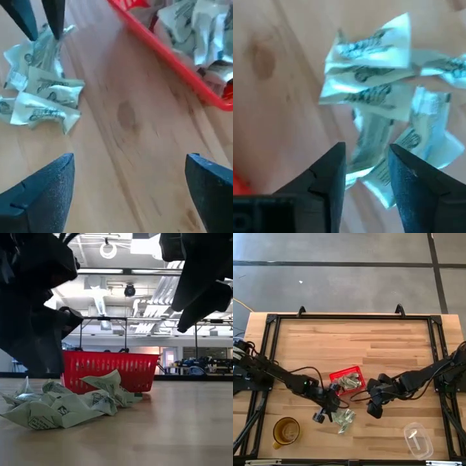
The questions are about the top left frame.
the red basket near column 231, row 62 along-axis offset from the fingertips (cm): 7.7
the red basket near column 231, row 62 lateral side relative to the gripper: right
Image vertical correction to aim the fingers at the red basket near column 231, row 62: up
